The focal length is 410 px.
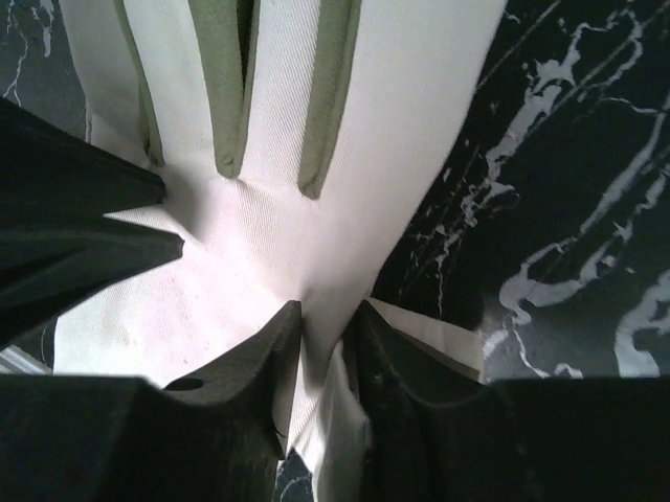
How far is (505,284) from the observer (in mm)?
147

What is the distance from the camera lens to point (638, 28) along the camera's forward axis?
0.370 feet

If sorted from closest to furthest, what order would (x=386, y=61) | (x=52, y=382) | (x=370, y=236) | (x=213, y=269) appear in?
(x=52, y=382) → (x=386, y=61) → (x=370, y=236) → (x=213, y=269)

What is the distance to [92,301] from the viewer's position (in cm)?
18.6

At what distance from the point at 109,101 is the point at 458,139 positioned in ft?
0.43

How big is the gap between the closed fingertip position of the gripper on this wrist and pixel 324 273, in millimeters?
13

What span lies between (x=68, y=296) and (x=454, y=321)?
0.14m

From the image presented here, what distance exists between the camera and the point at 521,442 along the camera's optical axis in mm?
30

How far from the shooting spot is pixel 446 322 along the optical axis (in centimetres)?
15.8

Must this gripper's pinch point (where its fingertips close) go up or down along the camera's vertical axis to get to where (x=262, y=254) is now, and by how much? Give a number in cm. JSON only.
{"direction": "up", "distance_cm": 2.0}

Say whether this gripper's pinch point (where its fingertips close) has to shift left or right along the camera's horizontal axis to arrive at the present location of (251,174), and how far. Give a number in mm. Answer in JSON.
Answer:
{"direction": "left", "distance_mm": 27}

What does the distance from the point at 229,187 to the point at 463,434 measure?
129 mm

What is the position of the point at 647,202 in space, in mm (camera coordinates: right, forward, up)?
(96, 125, 16)

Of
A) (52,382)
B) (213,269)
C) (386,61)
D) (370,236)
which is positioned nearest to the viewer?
(52,382)

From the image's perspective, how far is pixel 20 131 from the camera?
11.9 cm

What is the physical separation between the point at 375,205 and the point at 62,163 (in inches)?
4.11

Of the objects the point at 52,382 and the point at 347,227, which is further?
the point at 347,227

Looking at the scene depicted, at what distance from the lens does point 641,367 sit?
142 mm

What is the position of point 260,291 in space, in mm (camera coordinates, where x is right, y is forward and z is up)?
(-30, 163, -14)

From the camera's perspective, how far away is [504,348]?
0.508 ft

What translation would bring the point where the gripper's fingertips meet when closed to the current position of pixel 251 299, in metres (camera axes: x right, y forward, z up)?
(-0.031, 0.016, 0.002)

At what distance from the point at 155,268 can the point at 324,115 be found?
8.5cm

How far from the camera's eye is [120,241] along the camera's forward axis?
130 mm

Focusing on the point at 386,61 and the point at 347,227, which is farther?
the point at 347,227

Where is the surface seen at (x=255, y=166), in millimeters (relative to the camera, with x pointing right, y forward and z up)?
(-28, 144, 31)
